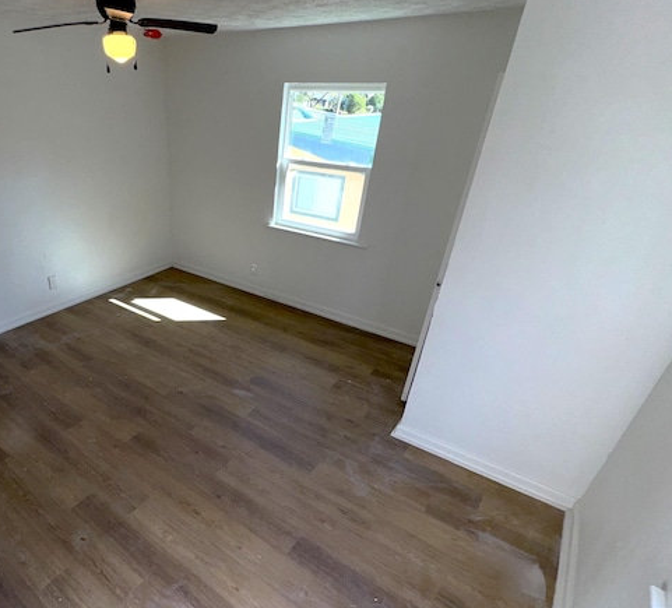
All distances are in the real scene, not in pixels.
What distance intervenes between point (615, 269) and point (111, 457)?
8.30 ft

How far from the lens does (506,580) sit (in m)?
1.69

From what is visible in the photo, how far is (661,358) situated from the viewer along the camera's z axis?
69.4 inches

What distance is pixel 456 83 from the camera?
2.84 m

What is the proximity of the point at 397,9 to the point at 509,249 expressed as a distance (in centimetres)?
163

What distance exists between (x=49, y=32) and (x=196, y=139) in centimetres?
127

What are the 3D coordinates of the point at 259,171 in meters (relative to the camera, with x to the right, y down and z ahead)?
(-0.72, -1.18, 3.72)

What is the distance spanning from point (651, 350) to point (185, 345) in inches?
111

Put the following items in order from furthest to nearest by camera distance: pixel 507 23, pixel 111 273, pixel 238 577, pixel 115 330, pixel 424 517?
pixel 111 273 → pixel 115 330 → pixel 507 23 → pixel 424 517 → pixel 238 577

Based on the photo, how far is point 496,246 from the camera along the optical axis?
1943 mm

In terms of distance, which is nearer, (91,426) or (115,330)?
(91,426)

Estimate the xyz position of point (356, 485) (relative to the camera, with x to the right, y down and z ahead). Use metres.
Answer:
(0.10, 0.97, 2.05)

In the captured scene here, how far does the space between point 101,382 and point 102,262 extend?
1.60m

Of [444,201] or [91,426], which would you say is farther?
[444,201]

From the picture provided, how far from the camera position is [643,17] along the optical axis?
152cm

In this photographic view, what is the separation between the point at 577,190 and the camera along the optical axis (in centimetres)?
174

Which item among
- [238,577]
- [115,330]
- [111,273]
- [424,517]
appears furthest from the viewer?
[111,273]

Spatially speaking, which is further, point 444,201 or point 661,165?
point 444,201

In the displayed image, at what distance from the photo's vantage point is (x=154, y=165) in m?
3.98

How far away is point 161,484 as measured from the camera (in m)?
1.88

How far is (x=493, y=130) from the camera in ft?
5.98

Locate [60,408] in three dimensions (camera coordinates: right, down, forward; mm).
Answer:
(-1685, 643, 2270)

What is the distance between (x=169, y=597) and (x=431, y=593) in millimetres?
1059
